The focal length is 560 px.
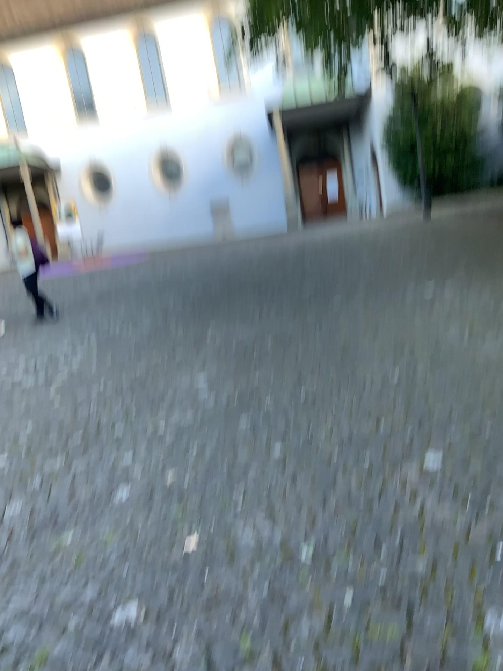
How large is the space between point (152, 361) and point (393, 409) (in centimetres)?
210

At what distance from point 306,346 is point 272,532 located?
206cm

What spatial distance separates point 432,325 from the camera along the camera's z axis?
12.5 ft

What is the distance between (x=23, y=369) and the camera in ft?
15.3

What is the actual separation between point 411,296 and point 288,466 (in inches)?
103

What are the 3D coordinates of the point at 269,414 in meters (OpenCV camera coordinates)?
(0.10, 0.46, 2.97)

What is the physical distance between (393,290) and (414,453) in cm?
275

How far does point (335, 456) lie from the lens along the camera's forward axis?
241 centimetres

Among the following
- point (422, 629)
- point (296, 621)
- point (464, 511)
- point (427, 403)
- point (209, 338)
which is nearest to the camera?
point (422, 629)

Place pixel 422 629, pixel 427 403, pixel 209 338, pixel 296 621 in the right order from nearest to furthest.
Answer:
pixel 422 629
pixel 296 621
pixel 427 403
pixel 209 338

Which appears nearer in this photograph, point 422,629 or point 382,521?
point 422,629

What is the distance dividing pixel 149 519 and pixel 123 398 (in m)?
1.50

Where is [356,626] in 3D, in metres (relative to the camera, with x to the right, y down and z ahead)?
(0.29, 0.80, 1.51)

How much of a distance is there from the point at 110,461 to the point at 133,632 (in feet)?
4.09

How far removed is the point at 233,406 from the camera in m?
3.17

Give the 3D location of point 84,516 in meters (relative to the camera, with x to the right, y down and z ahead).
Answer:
(-0.70, 0.80, 2.38)

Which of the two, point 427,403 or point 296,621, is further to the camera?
point 427,403

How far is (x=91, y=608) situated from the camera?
70.7 inches

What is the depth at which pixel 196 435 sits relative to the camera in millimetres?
2906

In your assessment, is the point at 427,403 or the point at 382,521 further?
the point at 427,403

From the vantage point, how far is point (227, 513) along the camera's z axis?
2156mm

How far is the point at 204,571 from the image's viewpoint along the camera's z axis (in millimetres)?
1854

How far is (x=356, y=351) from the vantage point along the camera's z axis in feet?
11.9
